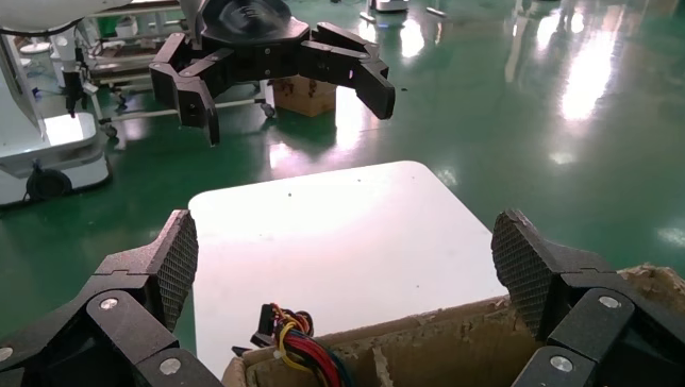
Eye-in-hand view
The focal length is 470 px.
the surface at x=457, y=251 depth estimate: 85.5 cm.
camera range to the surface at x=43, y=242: 169.2 cm.
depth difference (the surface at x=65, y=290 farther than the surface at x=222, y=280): 70.1 cm.
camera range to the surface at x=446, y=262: 83.1 cm.
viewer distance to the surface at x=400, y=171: 109.5 cm.
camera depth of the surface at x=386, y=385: 34.4 cm.
